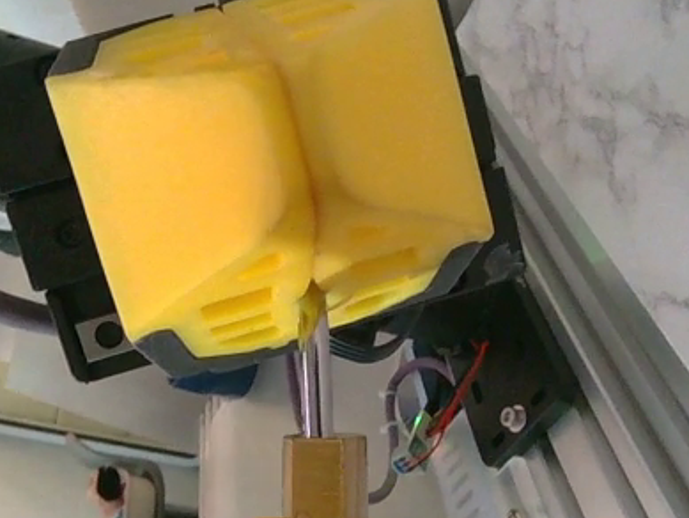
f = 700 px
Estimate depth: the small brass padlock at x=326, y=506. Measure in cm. roughly 8.4 centimetres
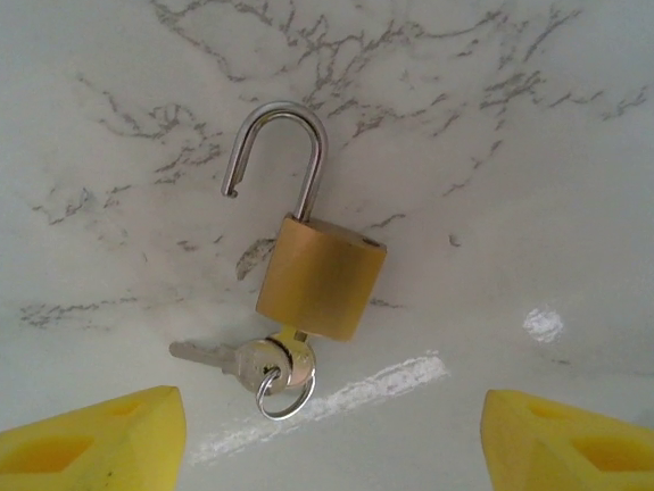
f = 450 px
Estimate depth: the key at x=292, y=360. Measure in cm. roughly 11.2 centimetres
